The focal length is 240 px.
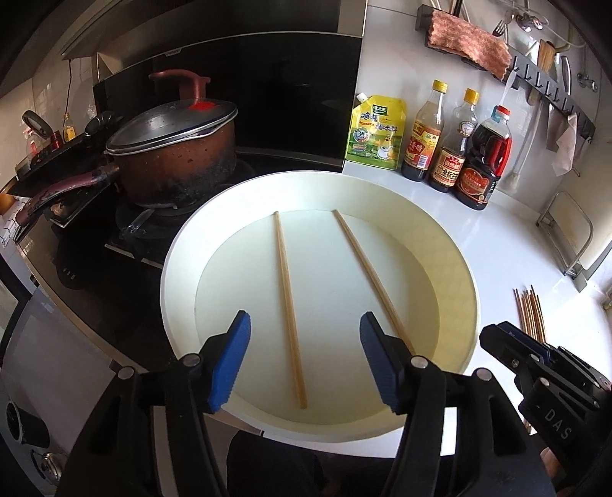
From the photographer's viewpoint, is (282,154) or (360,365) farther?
(282,154)

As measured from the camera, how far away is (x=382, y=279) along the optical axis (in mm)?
251

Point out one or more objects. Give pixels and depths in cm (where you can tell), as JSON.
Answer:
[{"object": "metal rack", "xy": [566, 237]}, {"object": "lidded brown pot", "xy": [172, 153], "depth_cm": 20.9}, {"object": "round white tub", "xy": [451, 245], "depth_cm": 22.2}]

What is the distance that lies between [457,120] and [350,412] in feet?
1.761

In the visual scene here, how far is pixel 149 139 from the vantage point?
19.0 centimetres

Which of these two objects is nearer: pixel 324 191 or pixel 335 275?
pixel 335 275

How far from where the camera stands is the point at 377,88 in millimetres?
412

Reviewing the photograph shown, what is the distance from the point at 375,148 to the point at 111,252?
56.6 cm

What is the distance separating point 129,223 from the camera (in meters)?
0.242

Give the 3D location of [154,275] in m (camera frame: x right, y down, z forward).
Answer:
(-0.195, 0.024, 0.256)

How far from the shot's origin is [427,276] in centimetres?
25.9

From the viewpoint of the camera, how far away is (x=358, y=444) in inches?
6.03

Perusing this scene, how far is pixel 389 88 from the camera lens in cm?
40.5

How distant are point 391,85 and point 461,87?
0.176 metres

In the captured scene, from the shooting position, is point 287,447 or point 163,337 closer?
point 287,447

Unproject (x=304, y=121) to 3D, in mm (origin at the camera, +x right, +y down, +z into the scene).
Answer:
(-2, -290, 442)

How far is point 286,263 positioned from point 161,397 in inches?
7.92

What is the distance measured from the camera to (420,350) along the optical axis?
7.64 inches
